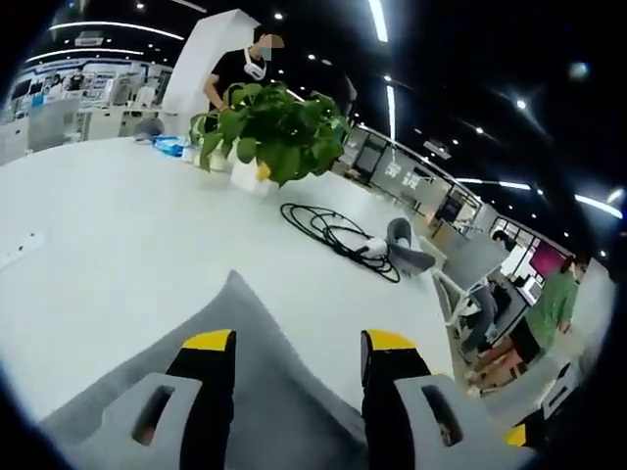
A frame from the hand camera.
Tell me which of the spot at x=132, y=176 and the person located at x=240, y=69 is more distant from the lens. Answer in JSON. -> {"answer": "person located at x=240, y=69"}
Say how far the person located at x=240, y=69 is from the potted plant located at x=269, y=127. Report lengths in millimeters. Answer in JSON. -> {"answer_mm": 1085}
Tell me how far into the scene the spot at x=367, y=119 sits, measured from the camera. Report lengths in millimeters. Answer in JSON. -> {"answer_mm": 4907}
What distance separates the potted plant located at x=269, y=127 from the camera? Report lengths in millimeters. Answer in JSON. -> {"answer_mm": 386}
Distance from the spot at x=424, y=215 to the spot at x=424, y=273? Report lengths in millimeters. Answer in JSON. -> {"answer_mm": 5340}
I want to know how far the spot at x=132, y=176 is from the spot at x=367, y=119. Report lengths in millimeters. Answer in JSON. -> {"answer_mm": 5938}
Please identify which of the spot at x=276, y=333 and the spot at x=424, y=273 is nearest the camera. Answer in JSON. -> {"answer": "spot at x=276, y=333"}
